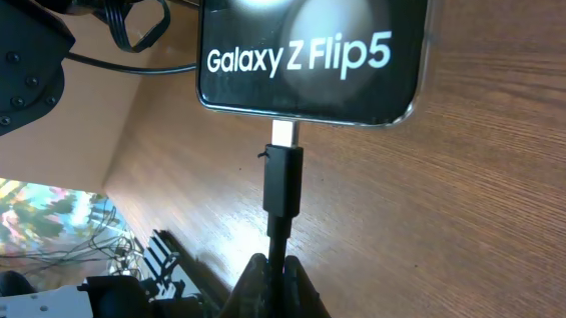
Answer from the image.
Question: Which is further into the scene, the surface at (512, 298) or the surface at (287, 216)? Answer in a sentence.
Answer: The surface at (512, 298) is farther.

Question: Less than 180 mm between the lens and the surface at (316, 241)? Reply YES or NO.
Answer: NO.

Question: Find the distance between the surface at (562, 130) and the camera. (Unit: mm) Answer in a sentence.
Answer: The surface at (562, 130) sits about 236 mm away.

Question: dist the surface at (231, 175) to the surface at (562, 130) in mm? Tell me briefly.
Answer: Close to 372 mm.

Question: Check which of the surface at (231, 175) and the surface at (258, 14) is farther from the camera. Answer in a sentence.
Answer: The surface at (231, 175), it's more distant.

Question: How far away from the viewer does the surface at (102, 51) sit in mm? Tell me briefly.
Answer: 738 mm or so.

